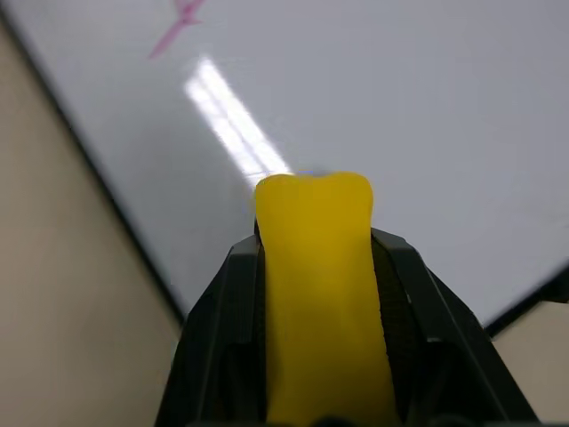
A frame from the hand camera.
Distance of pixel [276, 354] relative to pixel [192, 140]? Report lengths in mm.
Approximately 75 millimeters.

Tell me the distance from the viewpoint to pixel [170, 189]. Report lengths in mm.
Approximately 114 millimeters.

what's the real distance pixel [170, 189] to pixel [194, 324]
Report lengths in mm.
Approximately 60 millimeters.

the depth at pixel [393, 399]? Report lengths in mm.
Approximately 72 millimeters.

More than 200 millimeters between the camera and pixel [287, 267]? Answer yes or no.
No.

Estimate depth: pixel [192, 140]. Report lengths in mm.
Approximately 118 millimeters.

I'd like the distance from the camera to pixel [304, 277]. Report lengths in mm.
Approximately 82 millimeters.

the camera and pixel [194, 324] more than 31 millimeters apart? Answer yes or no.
Yes.

